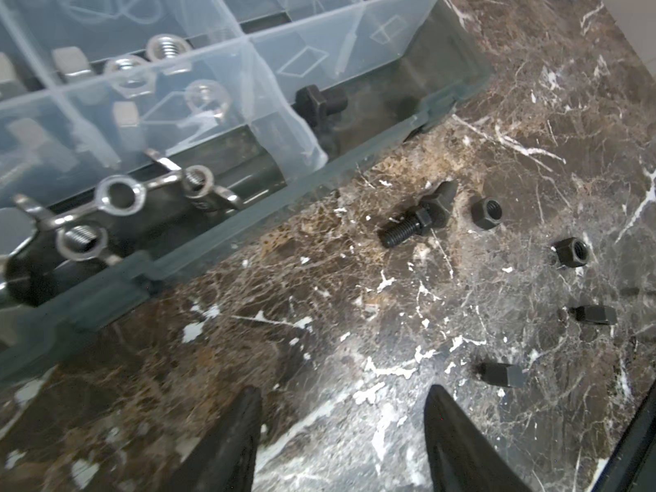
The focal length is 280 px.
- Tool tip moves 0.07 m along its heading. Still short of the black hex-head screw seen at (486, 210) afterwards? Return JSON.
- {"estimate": true}
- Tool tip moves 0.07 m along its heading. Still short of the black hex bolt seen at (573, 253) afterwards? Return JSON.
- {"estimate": true}
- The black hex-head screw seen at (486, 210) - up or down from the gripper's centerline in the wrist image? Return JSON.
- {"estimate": "up"}
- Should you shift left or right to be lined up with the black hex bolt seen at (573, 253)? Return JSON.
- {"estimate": "right"}
